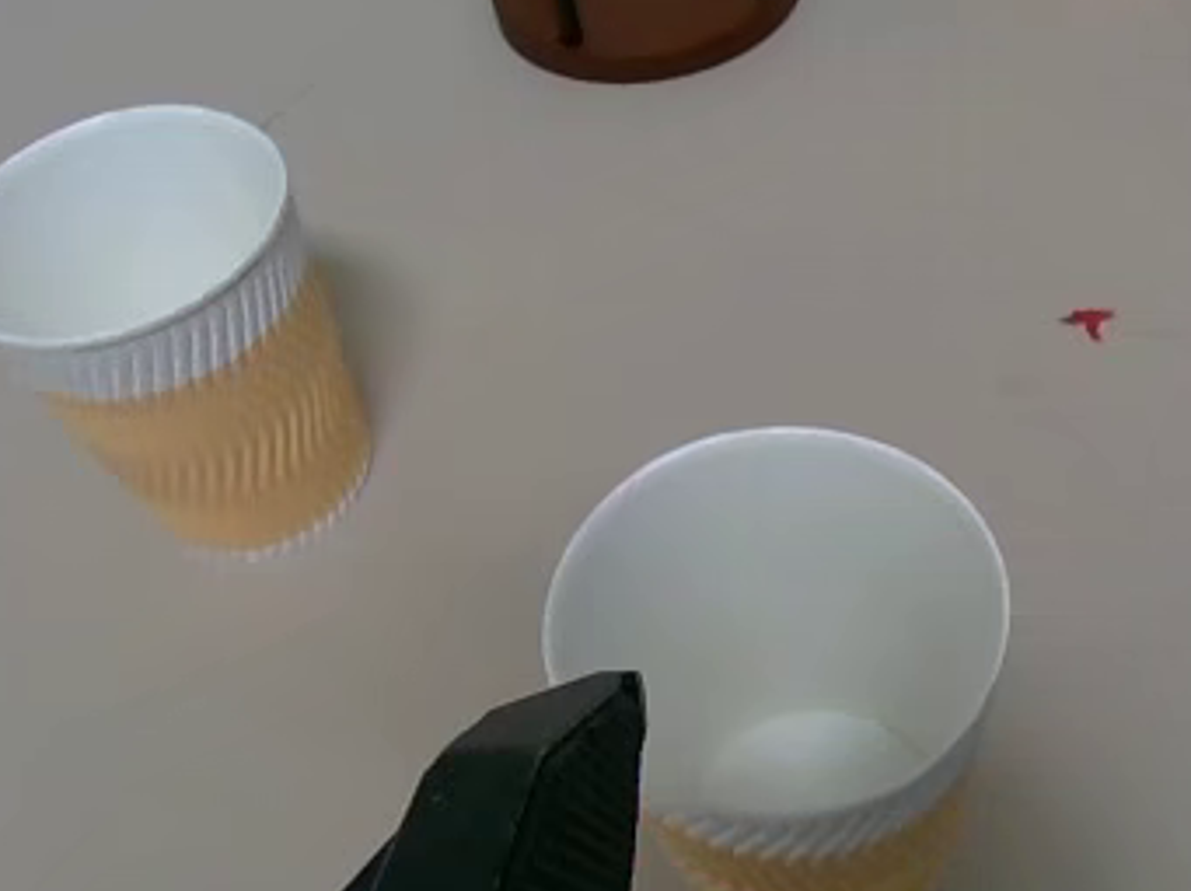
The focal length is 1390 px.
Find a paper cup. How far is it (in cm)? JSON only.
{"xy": [141, 270], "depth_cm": 29.2}
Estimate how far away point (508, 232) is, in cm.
37.2
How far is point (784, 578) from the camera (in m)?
0.233
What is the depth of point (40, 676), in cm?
30.1
